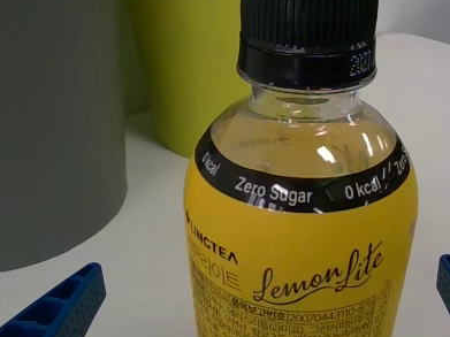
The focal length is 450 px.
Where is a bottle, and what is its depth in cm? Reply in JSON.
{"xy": [299, 224], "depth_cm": 9.7}
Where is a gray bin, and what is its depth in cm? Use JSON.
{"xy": [62, 143], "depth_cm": 28.5}
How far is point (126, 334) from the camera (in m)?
0.26
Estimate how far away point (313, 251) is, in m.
0.10
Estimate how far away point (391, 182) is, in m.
0.10
